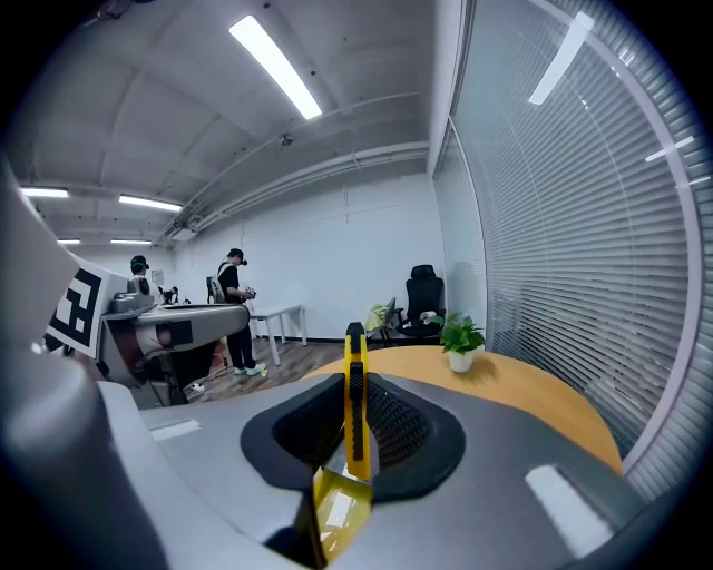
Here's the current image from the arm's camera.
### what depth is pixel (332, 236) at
It's roughly 266.9 centimetres from the lens.

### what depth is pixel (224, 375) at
It's roughly 175.7 centimetres from the lens.

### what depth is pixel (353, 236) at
It's roughly 257.5 centimetres from the lens.

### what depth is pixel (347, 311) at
It's roughly 272.6 centimetres from the lens.

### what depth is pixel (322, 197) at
It's roughly 266.1 centimetres from the lens.

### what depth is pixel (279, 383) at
It's roughly 165.9 centimetres from the lens.

